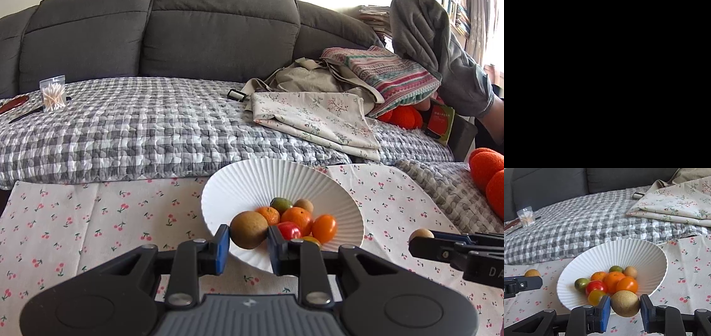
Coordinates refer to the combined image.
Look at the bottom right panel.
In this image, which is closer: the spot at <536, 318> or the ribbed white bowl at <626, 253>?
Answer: The spot at <536, 318>.
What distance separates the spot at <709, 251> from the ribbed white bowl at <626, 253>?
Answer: 7.1 in.
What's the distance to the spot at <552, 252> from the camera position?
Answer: 20.0 in.
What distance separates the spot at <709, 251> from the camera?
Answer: 13.0 in.
